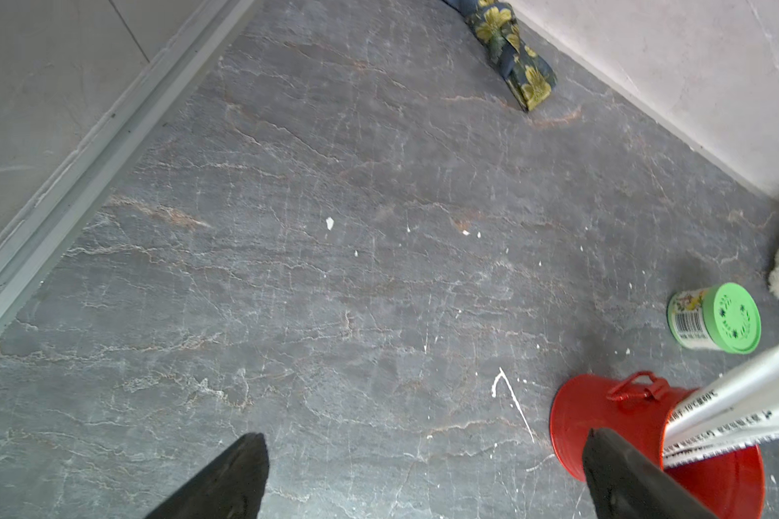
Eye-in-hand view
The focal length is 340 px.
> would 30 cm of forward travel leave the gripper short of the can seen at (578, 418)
No
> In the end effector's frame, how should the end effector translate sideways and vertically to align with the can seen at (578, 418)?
13.0 cm right / 15.2 cm down
